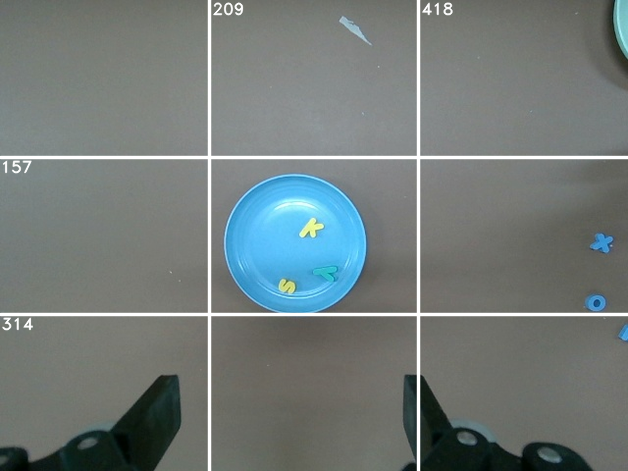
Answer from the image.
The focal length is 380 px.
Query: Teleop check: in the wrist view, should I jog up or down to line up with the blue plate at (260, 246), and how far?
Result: 1.8 cm up
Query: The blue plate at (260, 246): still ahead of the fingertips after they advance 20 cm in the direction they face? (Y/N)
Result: Y
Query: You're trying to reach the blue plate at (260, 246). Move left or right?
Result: left
